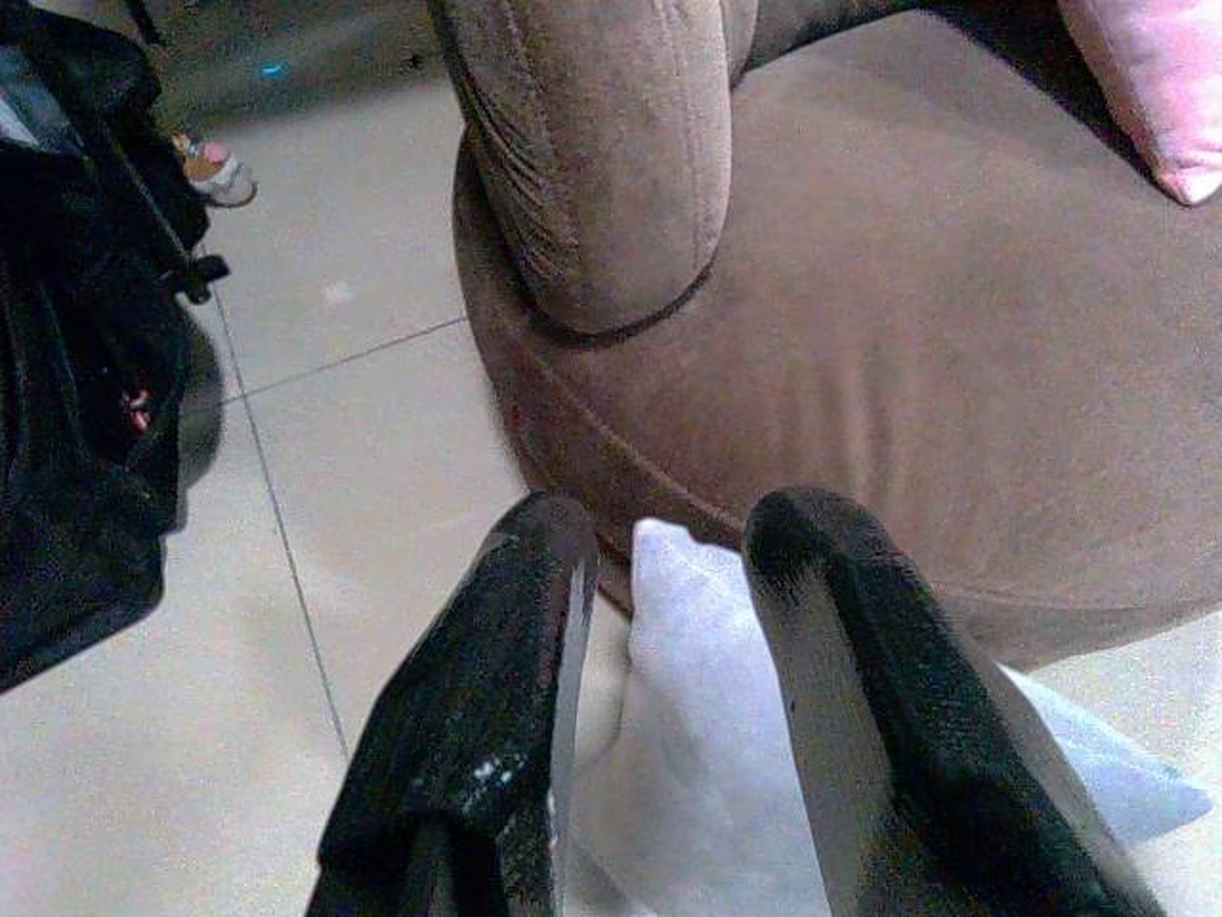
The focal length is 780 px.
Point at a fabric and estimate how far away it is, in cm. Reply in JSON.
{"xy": [596, 100], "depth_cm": 33.4}
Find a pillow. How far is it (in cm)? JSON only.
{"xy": [690, 810], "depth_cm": 42.9}
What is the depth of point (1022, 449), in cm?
42.5
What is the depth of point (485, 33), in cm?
31.8
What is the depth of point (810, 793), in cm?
8.5
